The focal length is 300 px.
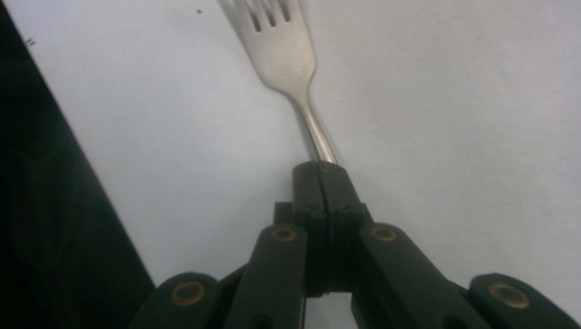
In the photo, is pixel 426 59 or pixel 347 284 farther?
pixel 426 59

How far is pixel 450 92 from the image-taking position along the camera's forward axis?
115 millimetres

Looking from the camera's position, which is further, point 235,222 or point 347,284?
point 235,222

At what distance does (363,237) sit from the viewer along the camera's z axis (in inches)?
2.67

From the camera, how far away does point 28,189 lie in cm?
11.4

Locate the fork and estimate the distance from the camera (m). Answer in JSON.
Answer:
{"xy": [285, 47], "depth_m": 0.114}

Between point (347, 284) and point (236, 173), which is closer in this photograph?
point (347, 284)

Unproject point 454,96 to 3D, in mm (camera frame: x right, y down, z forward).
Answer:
(64, -26, 115)

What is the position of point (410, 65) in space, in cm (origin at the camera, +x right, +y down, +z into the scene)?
(4.7, -3.9, 11.5)

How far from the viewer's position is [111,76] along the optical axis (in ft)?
0.373

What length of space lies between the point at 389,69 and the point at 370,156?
0.035 m

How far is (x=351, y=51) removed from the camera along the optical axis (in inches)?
4.54

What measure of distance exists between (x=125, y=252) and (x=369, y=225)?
0.091 m

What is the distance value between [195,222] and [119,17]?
8.5 centimetres

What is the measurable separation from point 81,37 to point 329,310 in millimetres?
136

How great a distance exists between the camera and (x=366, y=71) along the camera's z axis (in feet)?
0.377

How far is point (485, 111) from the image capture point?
11.5cm

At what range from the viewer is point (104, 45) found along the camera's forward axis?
4.50 inches
